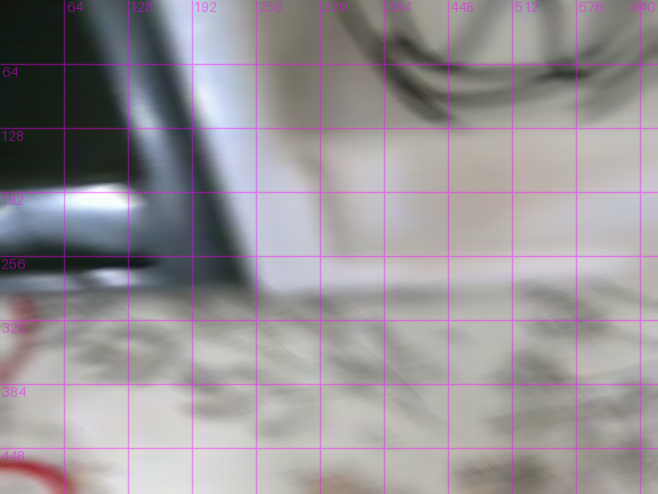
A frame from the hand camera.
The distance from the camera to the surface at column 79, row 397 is 5.8 in.
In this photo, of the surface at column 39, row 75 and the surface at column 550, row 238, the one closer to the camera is the surface at column 550, row 238.
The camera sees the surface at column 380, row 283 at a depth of 4.2 in.
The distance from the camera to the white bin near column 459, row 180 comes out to 3.9 in.
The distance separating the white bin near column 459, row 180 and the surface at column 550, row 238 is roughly 0.7 in.
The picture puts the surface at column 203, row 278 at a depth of 4.4 in.
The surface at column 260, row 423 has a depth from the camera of 5.4 in.
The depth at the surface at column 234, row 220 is 4.0 in.
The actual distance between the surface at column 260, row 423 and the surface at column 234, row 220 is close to 2.2 in.
